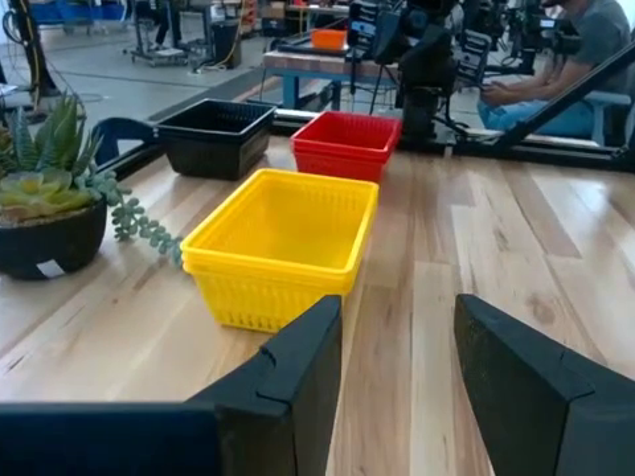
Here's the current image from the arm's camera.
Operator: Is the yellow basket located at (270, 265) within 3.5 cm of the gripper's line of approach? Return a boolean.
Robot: False
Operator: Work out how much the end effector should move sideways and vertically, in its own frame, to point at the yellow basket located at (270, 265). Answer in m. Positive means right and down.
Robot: (-0.070, 0.049)
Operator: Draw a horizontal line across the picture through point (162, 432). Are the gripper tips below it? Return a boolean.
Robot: False
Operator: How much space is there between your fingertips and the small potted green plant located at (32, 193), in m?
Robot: 0.333
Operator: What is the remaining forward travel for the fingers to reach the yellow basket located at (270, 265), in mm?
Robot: 150
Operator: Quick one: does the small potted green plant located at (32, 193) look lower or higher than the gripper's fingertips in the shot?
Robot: Higher
